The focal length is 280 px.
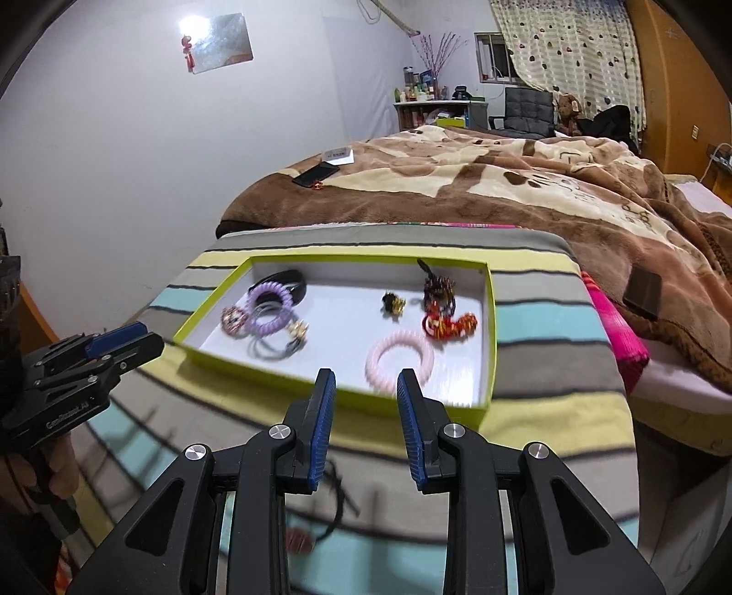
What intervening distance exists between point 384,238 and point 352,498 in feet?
1.00

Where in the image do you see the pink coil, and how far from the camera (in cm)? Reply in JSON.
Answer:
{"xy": [400, 359], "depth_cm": 21.5}

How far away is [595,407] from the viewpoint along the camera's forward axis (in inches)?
5.58

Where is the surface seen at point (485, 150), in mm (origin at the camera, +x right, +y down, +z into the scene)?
(455, -588, 867)

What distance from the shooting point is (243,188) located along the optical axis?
56.67 inches

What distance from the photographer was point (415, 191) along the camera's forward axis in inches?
26.31

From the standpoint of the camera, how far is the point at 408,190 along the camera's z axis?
0.68m

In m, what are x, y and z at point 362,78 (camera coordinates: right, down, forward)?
(-0.011, -1.820, 1.684)

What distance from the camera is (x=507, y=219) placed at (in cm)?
50.6

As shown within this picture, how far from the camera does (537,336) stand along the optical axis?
0.666ft

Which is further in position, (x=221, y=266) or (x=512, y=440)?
(x=221, y=266)

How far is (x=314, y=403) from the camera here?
9.3cm

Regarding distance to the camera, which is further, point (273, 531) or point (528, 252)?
point (528, 252)

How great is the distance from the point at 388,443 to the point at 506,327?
139 millimetres

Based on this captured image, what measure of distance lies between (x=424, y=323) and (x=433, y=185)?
581 millimetres

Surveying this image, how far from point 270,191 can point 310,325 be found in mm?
677

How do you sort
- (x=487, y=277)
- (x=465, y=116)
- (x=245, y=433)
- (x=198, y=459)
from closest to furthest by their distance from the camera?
1. (x=198, y=459)
2. (x=245, y=433)
3. (x=487, y=277)
4. (x=465, y=116)

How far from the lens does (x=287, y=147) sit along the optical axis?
5.044ft
